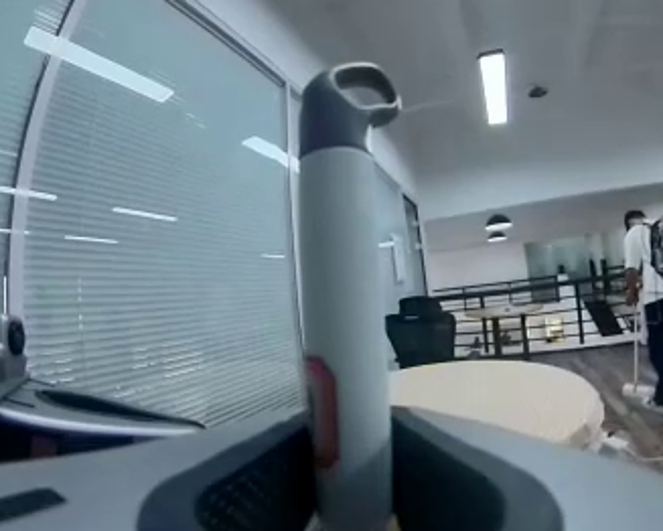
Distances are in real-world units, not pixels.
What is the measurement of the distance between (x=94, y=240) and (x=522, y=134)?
4588 millimetres

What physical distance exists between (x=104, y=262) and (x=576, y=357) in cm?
444.0

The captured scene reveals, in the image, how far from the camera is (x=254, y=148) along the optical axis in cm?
131.4

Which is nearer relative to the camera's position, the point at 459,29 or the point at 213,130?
the point at 213,130

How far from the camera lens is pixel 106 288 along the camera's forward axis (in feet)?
2.407

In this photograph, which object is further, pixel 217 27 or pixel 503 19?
pixel 503 19

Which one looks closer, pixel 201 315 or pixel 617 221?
pixel 201 315

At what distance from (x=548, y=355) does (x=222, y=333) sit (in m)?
4.068

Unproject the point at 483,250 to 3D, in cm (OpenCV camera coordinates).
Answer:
(260.7, -25.2, 488.2)

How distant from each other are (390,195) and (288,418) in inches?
121.59

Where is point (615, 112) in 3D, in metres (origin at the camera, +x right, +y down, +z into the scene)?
(3.668, -1.999, 2.775)

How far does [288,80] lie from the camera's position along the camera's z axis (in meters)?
1.584

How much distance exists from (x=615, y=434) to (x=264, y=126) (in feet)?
9.197

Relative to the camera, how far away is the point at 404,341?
6.583 ft

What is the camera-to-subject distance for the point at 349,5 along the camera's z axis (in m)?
2.135

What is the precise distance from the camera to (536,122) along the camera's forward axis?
3.381 metres

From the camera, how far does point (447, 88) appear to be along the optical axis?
3.185 m

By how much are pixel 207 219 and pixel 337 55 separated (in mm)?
2146

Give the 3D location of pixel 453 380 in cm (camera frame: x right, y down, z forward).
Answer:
(53.0, 51.2, 125.0)

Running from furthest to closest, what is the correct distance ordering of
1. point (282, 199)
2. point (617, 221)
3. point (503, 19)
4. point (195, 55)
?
point (617, 221), point (503, 19), point (282, 199), point (195, 55)

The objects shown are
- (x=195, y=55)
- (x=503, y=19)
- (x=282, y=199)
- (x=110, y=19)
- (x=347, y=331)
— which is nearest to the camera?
(x=347, y=331)

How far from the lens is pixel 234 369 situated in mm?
1093

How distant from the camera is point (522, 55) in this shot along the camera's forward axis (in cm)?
259.3
